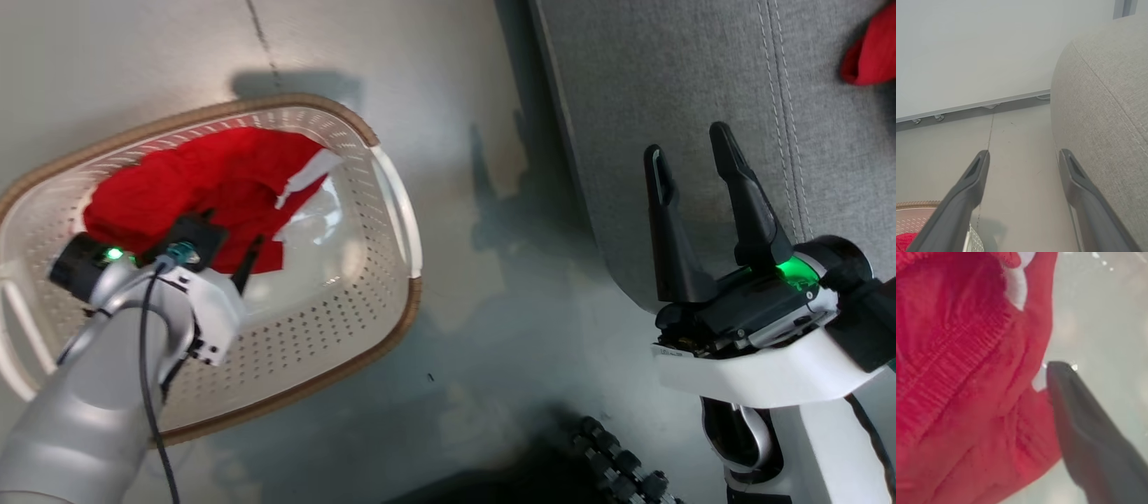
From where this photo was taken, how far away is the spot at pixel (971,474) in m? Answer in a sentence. The camera is 0.15m from the spot at pixel (971,474).
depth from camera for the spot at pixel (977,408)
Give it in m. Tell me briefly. About 0.14m from the camera.
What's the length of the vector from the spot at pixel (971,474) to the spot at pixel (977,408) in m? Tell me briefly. About 0.03m, straight-line.
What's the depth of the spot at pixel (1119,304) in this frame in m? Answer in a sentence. The camera is 0.19m from the spot at pixel (1119,304).
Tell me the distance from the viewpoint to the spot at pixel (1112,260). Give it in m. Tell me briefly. About 0.19m from the camera.
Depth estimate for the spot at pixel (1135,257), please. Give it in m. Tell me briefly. About 0.18m from the camera.
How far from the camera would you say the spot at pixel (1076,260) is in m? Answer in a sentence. I'd say 0.19m.
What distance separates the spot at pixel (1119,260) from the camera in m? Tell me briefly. Around 0.18m.
